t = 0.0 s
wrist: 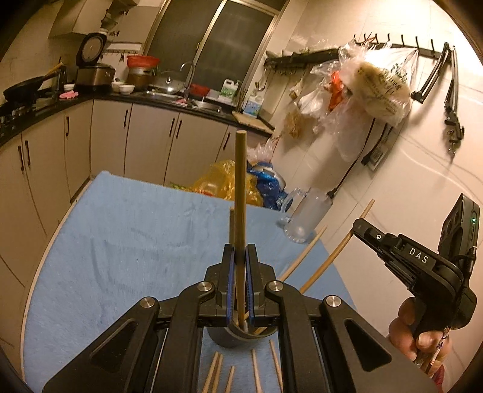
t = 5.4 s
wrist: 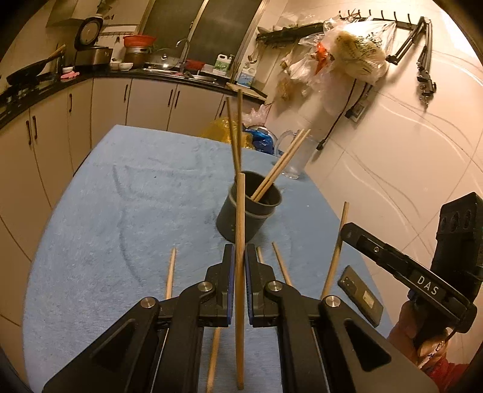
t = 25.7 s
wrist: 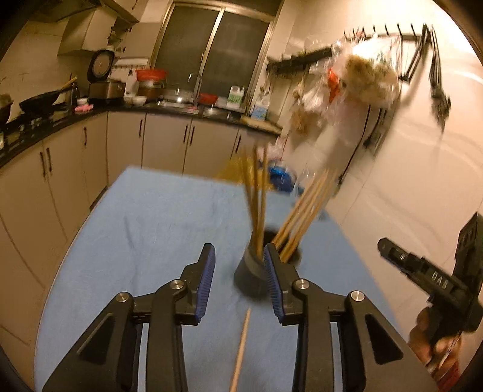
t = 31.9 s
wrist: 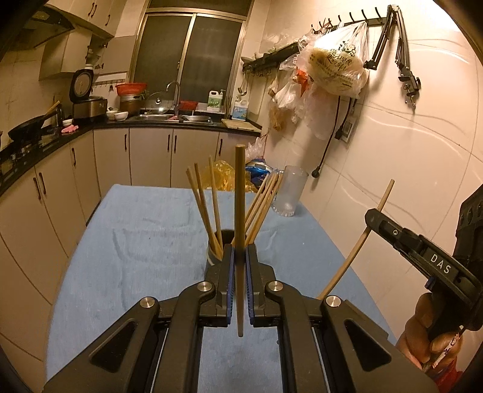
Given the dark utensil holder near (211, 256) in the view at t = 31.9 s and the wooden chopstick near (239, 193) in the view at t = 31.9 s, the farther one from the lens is the dark utensil holder.
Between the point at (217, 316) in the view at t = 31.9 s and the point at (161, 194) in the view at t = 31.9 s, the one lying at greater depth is the point at (161, 194) in the view at t = 31.9 s.
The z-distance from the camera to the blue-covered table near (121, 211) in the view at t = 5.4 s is 0.271 metres.
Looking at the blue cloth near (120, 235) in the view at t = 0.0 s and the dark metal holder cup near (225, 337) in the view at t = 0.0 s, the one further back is the blue cloth.
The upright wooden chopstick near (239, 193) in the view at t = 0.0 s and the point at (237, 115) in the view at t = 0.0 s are 1.507 metres apart.
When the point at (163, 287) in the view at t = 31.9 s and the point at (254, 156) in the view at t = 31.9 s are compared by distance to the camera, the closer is the point at (163, 287) in the view at t = 31.9 s.
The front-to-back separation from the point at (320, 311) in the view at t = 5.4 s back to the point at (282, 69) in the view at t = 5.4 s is 1.073 metres.
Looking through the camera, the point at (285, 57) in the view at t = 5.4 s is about 1.004 metres away.
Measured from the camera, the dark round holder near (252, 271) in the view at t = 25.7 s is 0.255 metres away.
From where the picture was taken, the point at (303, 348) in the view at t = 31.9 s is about 0.045 metres away.
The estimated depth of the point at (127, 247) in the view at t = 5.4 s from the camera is 0.235 metres.
